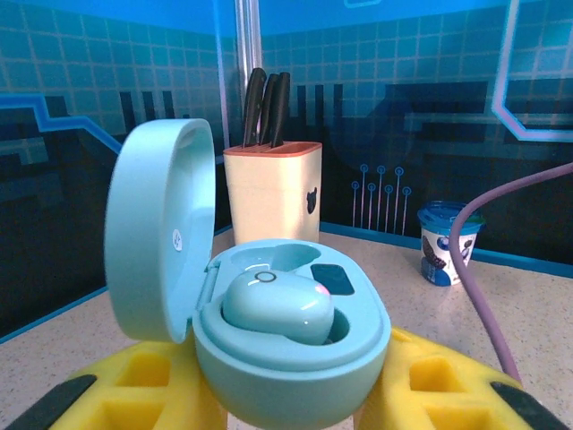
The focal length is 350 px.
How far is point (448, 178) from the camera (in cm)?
65.5
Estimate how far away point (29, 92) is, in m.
0.455
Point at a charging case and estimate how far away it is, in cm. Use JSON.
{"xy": [277, 382], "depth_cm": 5.3}
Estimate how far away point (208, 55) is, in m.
0.703
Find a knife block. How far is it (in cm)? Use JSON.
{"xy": [273, 183], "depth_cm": 50.3}
